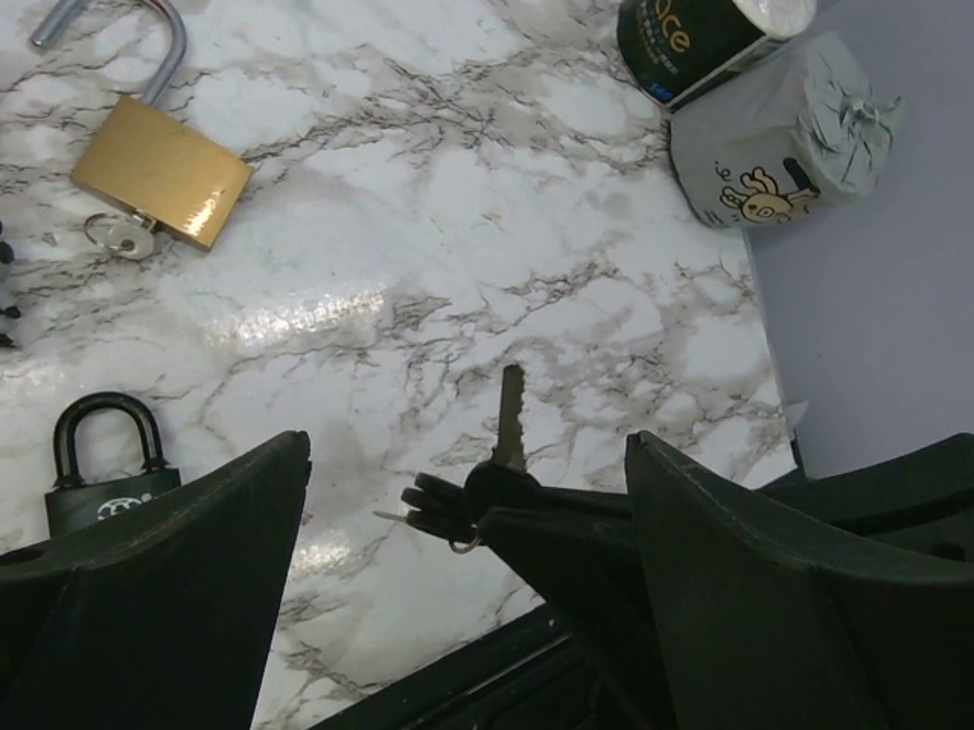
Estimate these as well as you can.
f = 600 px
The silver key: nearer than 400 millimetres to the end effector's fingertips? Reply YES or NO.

YES

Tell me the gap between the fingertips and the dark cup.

The dark cup lies roughly 398 millimetres from the fingertips.

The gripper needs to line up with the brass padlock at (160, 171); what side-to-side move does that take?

The arm's lateral step to align the jaws with the brass padlock at (160, 171) is 155 millimetres left.

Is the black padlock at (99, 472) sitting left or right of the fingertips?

The lateral correction needed for the black padlock at (99, 472) is to the left.

